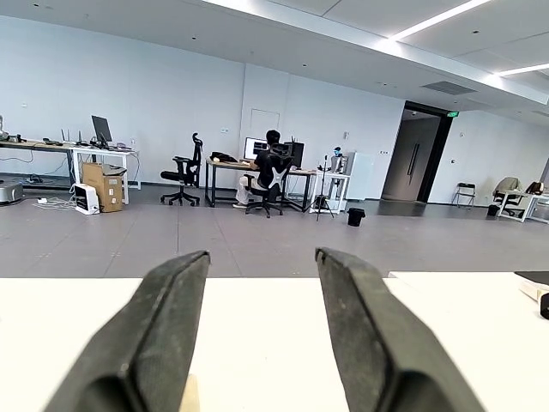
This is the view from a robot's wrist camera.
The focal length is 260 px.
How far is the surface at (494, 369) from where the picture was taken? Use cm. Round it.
32 cm
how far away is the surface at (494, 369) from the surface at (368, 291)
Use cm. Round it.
40 cm
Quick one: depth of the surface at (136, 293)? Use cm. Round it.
7 cm
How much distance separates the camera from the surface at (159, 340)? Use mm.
61 mm
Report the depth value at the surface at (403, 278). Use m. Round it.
0.54 m
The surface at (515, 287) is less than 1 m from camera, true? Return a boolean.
true
